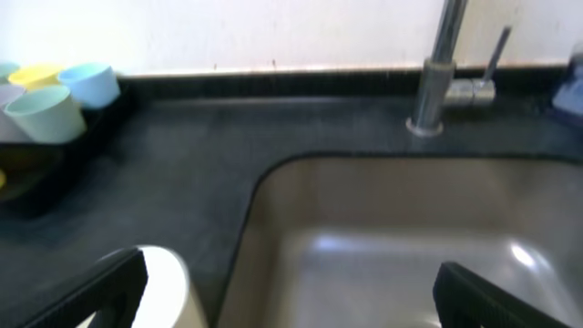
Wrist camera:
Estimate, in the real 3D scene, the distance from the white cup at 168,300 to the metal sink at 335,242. About 33.3 centimetres
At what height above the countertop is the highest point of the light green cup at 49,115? About 8.6 centimetres
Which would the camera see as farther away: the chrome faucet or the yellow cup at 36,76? The yellow cup
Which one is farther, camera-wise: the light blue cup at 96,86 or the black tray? The light blue cup
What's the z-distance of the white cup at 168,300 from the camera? About 17.9 centimetres
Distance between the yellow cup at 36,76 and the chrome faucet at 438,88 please About 59.7 centimetres
